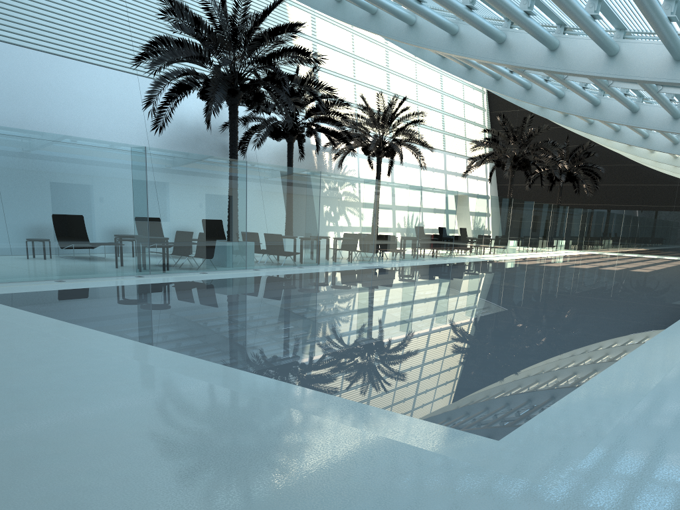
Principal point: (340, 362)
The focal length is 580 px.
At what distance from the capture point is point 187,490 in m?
2.94

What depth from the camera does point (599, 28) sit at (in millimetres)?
8057

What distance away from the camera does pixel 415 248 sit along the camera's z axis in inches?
834

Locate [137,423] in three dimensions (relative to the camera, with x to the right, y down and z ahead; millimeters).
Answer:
(-1339, 401, 3835)

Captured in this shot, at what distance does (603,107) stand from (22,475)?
15900 mm

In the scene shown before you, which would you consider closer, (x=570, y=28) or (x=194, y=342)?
(x=194, y=342)

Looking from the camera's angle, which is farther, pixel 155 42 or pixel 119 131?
pixel 119 131

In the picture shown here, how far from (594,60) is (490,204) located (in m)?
16.7

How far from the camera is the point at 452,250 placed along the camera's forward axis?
23491 mm

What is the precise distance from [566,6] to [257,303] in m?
5.90

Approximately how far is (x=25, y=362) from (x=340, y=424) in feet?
10.2

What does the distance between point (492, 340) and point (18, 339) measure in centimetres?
547

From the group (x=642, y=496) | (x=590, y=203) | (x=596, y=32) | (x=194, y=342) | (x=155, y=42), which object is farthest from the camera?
(x=590, y=203)

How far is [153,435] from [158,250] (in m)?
9.91

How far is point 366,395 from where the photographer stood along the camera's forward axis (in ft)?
15.8

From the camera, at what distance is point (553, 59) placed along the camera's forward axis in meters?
9.54

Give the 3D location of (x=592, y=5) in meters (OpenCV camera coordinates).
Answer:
(3.39, -4.80, 7.78)

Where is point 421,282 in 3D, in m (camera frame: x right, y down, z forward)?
(1.97, -1.95, 14.05)

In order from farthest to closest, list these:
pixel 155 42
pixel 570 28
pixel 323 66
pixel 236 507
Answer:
pixel 323 66, pixel 155 42, pixel 570 28, pixel 236 507

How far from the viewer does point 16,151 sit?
1008cm

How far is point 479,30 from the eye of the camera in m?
9.38

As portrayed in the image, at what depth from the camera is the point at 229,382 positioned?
16.3 ft
